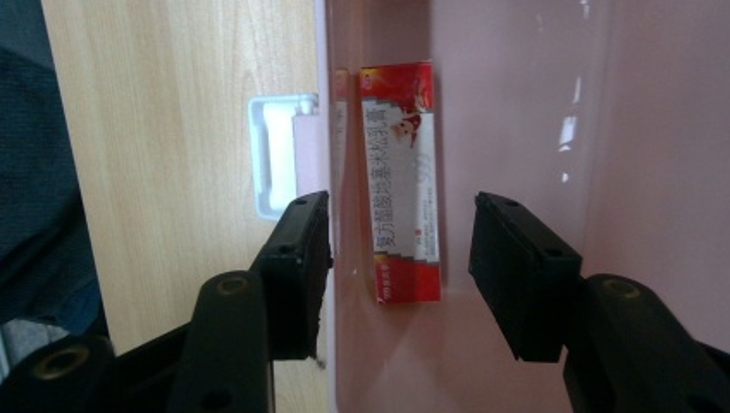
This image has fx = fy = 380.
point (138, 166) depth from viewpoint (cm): 25.0
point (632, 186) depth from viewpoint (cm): 23.3
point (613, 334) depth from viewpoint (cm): 5.7
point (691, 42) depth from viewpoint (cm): 21.7
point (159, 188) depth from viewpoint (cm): 25.3
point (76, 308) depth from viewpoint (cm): 35.6
